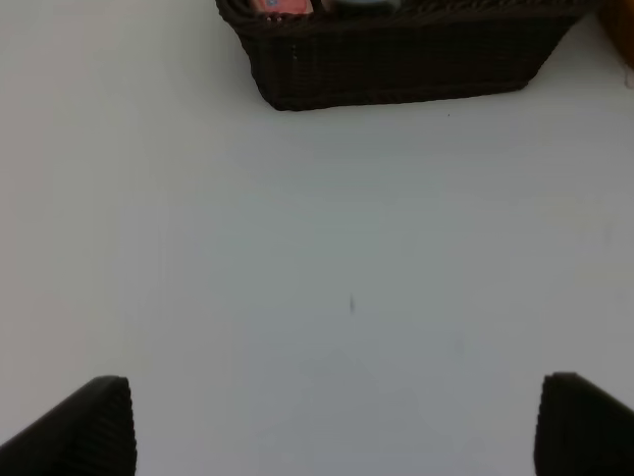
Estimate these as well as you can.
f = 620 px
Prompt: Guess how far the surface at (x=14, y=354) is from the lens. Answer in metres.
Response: It's 0.383 metres away.

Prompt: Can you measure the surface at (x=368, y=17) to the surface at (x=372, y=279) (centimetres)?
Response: It's about 18.0 centimetres.

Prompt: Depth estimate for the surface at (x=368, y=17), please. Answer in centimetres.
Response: The depth is 42.9 centimetres.

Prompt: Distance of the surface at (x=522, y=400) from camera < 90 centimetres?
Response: yes

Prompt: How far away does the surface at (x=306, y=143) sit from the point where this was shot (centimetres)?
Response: That's 50.0 centimetres.

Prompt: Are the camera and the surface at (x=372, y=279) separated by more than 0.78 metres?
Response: no

